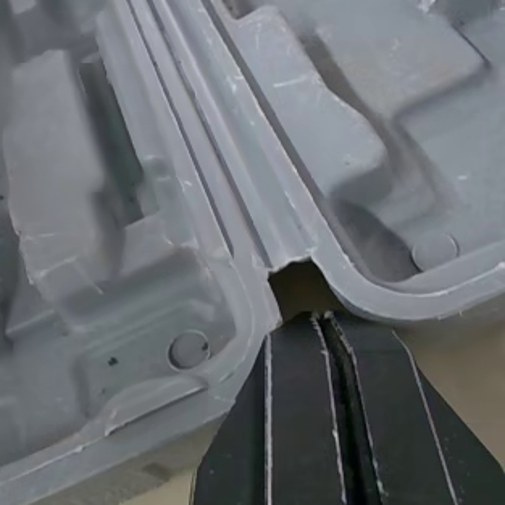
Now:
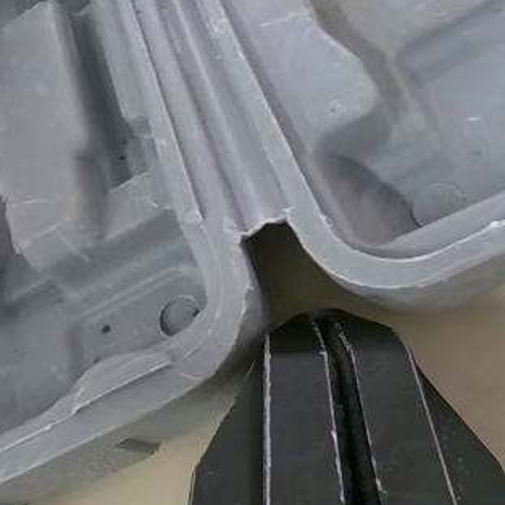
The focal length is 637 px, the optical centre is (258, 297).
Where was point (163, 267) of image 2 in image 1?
[177, 300]
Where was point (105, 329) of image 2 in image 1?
[112, 362]
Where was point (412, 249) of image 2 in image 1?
[427, 286]
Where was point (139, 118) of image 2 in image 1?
[155, 161]
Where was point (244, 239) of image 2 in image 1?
[270, 275]
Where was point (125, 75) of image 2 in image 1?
[140, 120]
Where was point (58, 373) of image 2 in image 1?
[64, 404]
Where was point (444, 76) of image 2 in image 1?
[437, 139]
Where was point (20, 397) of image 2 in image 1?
[27, 426]
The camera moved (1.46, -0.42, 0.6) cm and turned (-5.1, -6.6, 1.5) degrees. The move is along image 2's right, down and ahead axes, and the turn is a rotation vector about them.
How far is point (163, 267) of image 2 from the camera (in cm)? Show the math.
In image 1: (177, 300)
Lens distortion: small
Without the rotation = (177, 300) rotated by (5.1, 6.6, -1.5) degrees = (250, 244)
Shift in x = 250 − 163 = 87 px
Pixels from centre = 250 − 258 = -8 px
Depth = (focal length × move right − pixels from centre × move ahead) ÷ shift = (637 × 1.46 − (-8) × 0.6) ÷ 87 = (930.02 − (-4.8)) ÷ 87 = 934.82 ÷ 87 = 10.7 cm
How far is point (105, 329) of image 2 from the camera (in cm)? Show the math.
In image 1: (112, 362)
Lens distortion: small
Without the rotation = (112, 362) rotated by (5.1, 6.6, -1.5) degrees = (189, 307)
Shift in x = 189 − 105 = 84 px
Pixels from centre = 189 − 258 = -69 px
Depth = (focal length × move right − pixels from centre × move ahead) ÷ shift = (637 × 1.46 − (-69) × 0.6) ÷ 84 = (930.02 − (-41.4)) ÷ 84 = 971.42 ÷ 84 = 11.6 cm
